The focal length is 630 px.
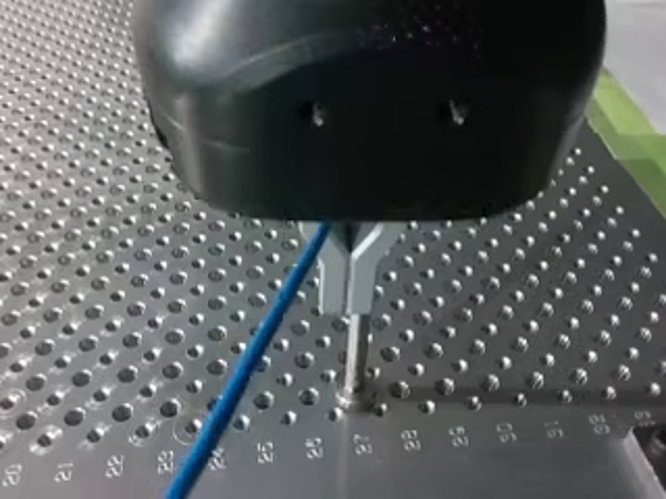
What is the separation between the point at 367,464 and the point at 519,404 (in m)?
0.07

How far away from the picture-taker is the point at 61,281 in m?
0.32

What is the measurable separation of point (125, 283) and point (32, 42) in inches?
12.45

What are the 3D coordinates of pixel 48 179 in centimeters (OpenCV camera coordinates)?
(-17.6, -4.3, 38.5)

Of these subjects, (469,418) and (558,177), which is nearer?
(469,418)

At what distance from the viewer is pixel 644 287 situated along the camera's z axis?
0.33 metres

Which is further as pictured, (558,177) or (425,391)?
(558,177)

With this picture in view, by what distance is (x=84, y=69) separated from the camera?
495mm

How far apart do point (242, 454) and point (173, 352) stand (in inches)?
2.49

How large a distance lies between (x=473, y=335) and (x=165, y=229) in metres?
0.18

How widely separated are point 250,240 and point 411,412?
13.4 cm

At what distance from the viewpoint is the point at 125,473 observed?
24.5 centimetres

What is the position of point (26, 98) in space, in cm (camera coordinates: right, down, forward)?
(-22.7, -11.2, 46.2)

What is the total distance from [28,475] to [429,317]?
0.19 meters

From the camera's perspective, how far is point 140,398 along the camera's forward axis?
0.27 meters

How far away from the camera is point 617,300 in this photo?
324 millimetres

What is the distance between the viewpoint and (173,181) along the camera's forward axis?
0.39 meters

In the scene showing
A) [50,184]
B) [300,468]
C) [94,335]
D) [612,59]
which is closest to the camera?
[300,468]

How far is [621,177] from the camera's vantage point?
1.318 ft

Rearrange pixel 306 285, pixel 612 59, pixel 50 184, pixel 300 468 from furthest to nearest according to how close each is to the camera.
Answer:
1. pixel 612 59
2. pixel 50 184
3. pixel 306 285
4. pixel 300 468

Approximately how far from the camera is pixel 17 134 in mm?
423

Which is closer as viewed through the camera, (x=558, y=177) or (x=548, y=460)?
(x=548, y=460)

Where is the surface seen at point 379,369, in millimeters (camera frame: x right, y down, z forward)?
(21, 54, 287)
